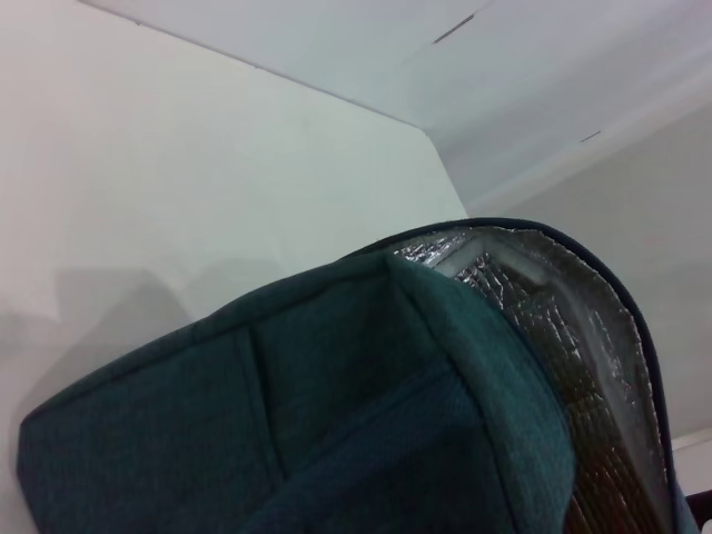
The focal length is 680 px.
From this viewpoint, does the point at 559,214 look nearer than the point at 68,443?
No

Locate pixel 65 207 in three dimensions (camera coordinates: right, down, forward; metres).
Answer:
(-0.138, -0.031, 0.332)

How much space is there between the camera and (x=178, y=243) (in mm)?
389

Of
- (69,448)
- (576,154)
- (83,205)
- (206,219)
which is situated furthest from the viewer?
(576,154)

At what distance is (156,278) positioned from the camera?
0.36 meters

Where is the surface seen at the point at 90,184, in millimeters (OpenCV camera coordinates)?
(-133, -45, 353)

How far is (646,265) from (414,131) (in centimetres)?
85.6

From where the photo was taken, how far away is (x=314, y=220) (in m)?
0.53

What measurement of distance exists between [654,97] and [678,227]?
1.272 ft

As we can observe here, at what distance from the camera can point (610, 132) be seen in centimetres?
126.5

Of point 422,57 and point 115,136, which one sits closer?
point 115,136

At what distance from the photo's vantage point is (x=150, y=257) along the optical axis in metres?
0.37

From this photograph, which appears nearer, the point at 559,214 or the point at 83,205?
the point at 83,205

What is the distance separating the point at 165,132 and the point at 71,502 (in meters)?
0.25

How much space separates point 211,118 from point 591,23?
1.555 feet

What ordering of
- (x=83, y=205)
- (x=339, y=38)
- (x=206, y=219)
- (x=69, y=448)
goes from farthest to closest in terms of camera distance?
(x=339, y=38)
(x=206, y=219)
(x=83, y=205)
(x=69, y=448)

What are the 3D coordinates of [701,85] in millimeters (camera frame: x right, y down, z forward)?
(607, -319, 1178)

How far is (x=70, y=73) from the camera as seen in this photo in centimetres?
37.5

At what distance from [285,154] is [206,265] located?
0.550ft

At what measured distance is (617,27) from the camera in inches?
30.50

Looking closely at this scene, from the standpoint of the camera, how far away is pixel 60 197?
333 mm

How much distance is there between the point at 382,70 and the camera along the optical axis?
65.3 cm

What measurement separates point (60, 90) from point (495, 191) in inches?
43.49
